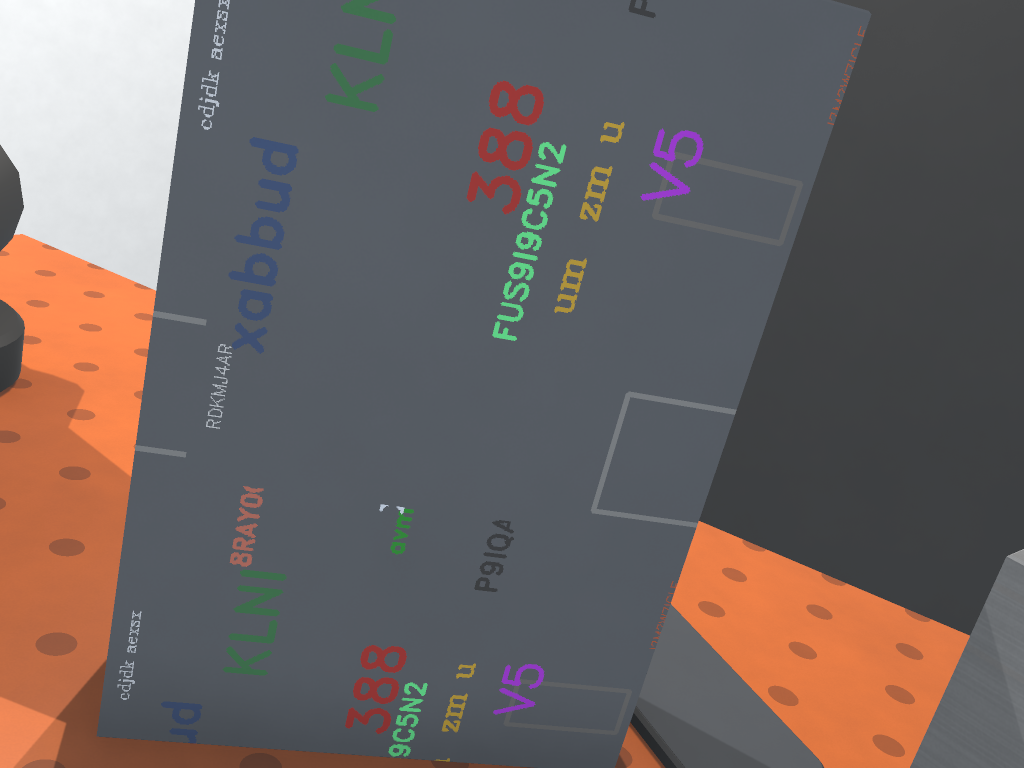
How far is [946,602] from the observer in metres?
0.770

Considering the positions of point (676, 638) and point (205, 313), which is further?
point (676, 638)

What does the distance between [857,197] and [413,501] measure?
0.511 metres

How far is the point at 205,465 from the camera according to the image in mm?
327

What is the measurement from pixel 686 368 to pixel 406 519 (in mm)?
105

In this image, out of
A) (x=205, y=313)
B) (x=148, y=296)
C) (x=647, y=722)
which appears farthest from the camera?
(x=148, y=296)

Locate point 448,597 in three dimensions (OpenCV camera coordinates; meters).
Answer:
(-0.022, 0.074, 0.362)

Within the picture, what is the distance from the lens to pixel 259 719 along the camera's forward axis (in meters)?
0.367

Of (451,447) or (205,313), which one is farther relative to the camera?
(451,447)

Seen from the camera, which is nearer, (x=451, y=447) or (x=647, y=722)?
(x=451, y=447)

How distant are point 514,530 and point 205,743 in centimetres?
13.3

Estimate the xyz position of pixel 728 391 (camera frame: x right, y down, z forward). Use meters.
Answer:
(0.073, 0.003, 0.351)

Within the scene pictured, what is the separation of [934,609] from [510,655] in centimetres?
51.3

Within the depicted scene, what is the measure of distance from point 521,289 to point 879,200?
1.616ft

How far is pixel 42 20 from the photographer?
102.32 inches

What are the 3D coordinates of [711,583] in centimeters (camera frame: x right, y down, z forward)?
(11.0, 11.0, 57.4)

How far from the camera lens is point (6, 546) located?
0.448 meters

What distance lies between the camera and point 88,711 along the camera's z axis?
369 millimetres

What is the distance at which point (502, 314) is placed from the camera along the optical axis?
32.6cm

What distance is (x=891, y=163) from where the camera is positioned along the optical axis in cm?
72.5

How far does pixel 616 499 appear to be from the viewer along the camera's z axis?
359mm

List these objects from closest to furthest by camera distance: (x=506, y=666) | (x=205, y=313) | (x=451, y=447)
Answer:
(x=205, y=313), (x=451, y=447), (x=506, y=666)

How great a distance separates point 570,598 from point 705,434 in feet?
0.249
